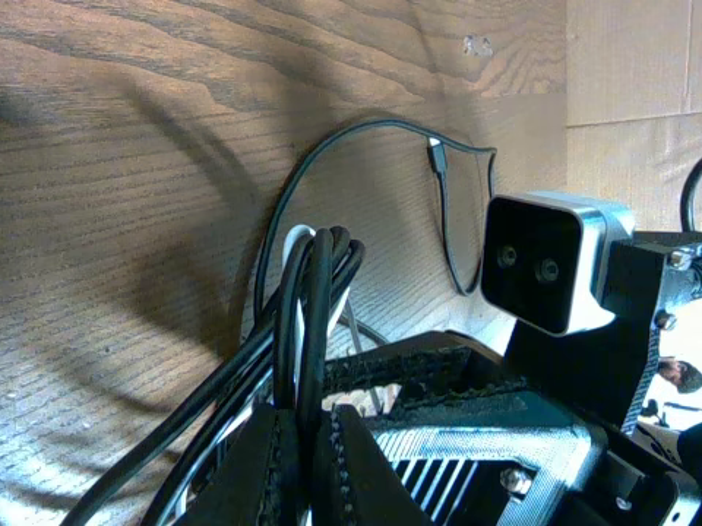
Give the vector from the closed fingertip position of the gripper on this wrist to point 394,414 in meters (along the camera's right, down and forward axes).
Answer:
(0.021, 0.008, 0.038)

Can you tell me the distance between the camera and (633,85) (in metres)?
0.838

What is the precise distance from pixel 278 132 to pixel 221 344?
0.100 meters

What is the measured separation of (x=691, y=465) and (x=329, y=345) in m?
0.162

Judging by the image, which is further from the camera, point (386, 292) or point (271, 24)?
point (386, 292)

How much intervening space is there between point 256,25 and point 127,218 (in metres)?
0.107

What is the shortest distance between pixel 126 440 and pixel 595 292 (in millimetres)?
161

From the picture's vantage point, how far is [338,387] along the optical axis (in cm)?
15.5

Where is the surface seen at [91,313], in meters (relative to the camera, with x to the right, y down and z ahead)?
(-0.083, 0.016, 0.145)

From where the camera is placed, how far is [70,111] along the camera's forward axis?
0.447 feet

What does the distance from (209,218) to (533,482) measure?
0.466 ft

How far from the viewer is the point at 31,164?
127 millimetres

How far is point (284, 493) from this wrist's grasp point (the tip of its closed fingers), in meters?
0.023

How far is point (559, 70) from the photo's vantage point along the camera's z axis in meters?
0.824

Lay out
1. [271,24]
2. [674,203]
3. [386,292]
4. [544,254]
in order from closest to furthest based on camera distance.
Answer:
[544,254]
[271,24]
[386,292]
[674,203]

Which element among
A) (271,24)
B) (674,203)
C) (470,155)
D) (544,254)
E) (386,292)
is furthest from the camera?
(674,203)

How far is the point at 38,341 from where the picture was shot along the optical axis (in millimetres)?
131

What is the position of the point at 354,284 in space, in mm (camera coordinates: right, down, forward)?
(2, 13, 284)

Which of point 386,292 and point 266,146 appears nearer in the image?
point 266,146

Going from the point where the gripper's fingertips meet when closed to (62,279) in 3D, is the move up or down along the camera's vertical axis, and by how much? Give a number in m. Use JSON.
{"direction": "up", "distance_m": 0.029}

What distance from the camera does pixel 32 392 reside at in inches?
5.11

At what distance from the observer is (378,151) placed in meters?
0.302

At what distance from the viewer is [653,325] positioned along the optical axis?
0.148m

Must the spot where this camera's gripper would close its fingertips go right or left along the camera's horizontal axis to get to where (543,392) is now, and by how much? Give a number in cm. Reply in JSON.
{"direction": "right", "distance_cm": 7.2}

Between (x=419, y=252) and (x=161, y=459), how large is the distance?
0.241 metres

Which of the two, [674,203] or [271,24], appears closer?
[271,24]

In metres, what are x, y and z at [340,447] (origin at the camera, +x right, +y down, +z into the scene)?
(-0.002, 0.029, 0.075)
